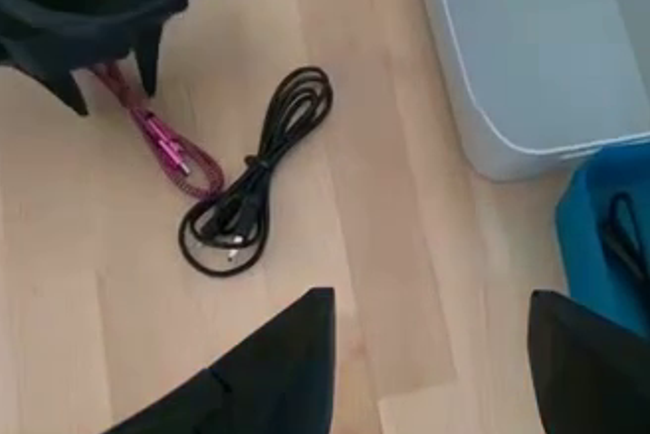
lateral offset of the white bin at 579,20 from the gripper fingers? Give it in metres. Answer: 0.119m right.
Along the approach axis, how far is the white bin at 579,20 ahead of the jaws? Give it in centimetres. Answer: 33.2cm.
